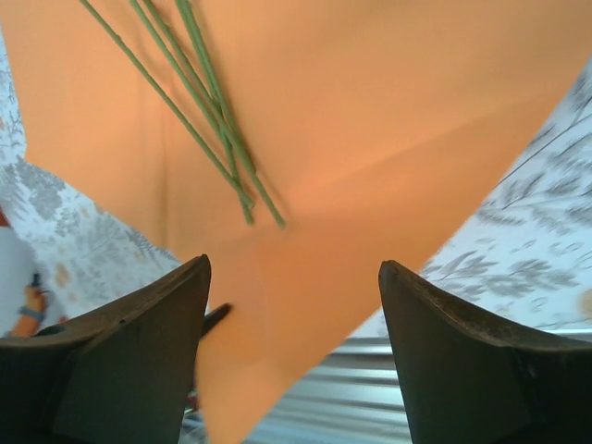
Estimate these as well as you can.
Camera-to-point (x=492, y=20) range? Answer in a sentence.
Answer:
It's about 7.2 inches away.
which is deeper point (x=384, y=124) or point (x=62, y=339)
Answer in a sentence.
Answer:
It's point (x=384, y=124).
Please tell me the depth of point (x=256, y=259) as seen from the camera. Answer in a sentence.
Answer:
That's 13.6 inches.
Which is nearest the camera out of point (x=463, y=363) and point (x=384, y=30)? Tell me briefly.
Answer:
Point (x=463, y=363), I think.
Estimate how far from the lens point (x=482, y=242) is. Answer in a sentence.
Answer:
I'd estimate 9.0 inches.
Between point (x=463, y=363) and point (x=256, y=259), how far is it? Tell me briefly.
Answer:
Estimated: 11.1 inches.
